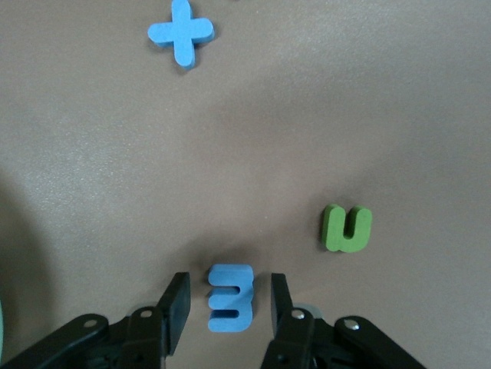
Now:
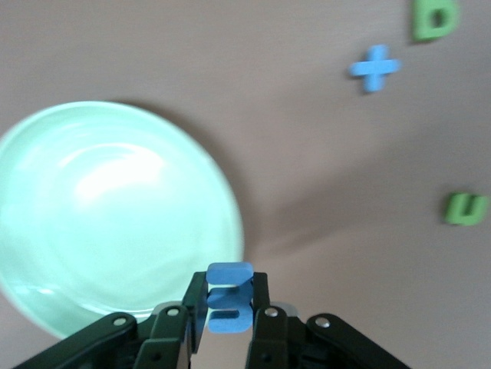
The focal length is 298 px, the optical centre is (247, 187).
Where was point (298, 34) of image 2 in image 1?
out of view
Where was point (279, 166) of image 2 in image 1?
[71, 187]
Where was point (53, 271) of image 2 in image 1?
out of view
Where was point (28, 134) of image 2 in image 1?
out of view
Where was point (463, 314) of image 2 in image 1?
out of view
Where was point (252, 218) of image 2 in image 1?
[44, 268]
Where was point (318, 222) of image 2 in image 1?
[144, 265]
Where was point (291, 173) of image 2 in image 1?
[91, 196]
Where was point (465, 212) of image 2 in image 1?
[346, 233]
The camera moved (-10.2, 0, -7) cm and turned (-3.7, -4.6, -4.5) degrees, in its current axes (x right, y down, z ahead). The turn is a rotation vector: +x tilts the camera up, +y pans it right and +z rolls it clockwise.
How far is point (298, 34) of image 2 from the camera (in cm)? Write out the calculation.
Match in image 1: out of view, so can't triangulate
Estimated depth ≈ 20.7 cm
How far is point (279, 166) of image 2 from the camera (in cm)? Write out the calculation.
Match in image 1: (71, 187)
Lens distortion: small
Corrected for the turn = (71, 187) rotated by (3.7, 4.6, 4.5) degrees = (103, 156)
Disparity in x = 103 - 279 = -176 px
Pixels from centre = 103 - 247 = -144 px
Depth = (focal length · move right - pixels from centre · move ahead) / disparity = (298 · (-10.2) - (-144) · (-7)) / (-176) = (-3039.6 - 1008) / (-176) = -4047.6 / (-176) = 23.0 cm
